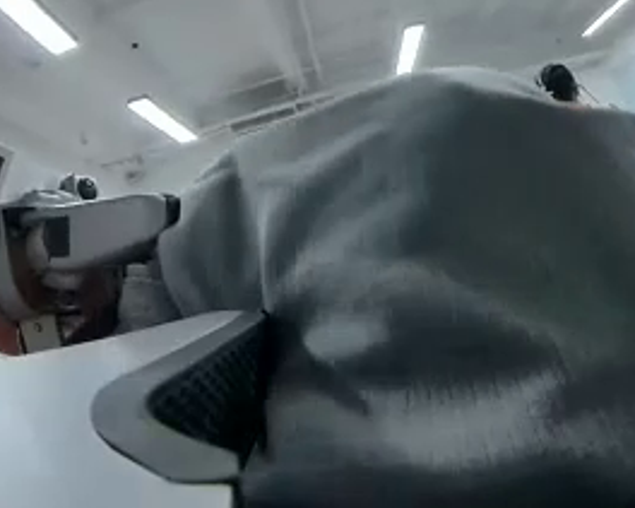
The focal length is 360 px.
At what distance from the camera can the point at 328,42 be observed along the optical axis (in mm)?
4222

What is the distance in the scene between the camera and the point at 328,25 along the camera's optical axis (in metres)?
3.860

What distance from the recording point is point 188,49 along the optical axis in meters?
3.697

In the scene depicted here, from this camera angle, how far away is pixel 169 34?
3.380 meters

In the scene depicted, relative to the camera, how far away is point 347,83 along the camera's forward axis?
200.01 inches

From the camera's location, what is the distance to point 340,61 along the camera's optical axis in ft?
15.730

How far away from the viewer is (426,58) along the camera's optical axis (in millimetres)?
4905

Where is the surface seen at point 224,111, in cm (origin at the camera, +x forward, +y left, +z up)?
(511.1, 136.7, 185.4)

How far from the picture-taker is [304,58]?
452.0 centimetres

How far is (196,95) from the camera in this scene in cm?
462.8
